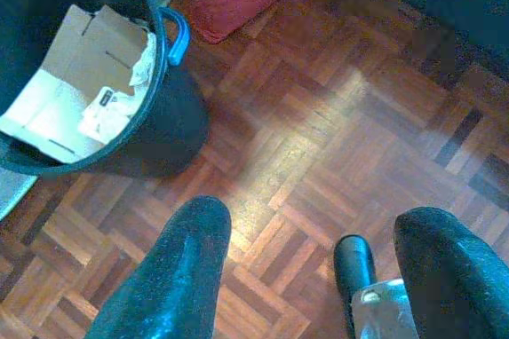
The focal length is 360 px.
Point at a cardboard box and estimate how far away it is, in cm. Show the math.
Pixel: (93, 53)
Endpoints: (40, 150), (124, 18)
Size in the image = √((124 − 40)² + (150 − 18)²) = 156 px
Real size ≈ 22.7 cm
Depth = focal length × real size / size in the image = 360 × 22.7 / 156 = 52.4 cm
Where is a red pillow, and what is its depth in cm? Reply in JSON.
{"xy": [218, 10], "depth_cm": 63.9}
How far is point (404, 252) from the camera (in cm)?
9.8
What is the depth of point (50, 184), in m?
0.733
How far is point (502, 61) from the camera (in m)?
0.651
